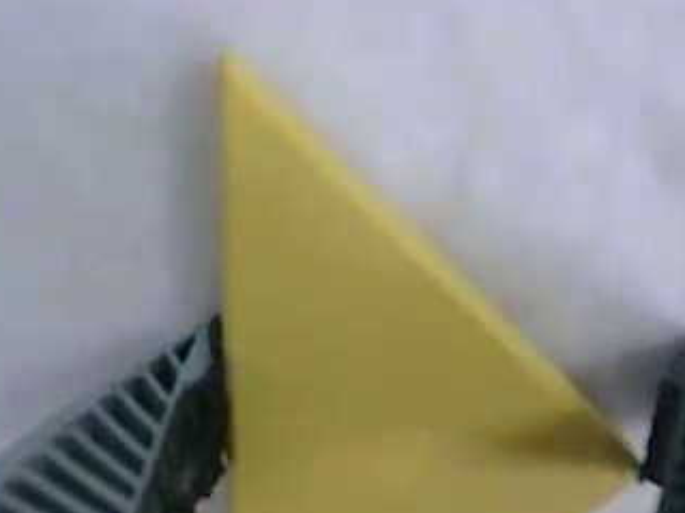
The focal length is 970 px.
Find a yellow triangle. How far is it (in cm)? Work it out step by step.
Position in the image: (419, 453)
Endpoints: (230, 381), (556, 372)
Span in the image = sqrt((556 - 230)^2 + (381 - 372)^2) = 326 px
Actual span ≈ 3.9 cm
Depth = focal length * actual span / span in the image = 970 * 3.9 / 326 = 11.6 cm
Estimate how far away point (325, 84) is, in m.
0.112
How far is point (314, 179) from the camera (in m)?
0.111
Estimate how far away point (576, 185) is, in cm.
11.3
